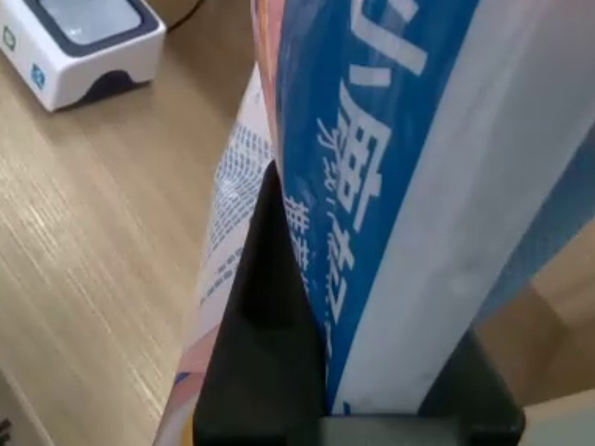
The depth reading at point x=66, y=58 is 0.34 m.
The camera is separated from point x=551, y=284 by 0.47 m.
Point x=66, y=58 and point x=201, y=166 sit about 0.12 m from each other.
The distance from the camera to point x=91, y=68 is 0.36 m.
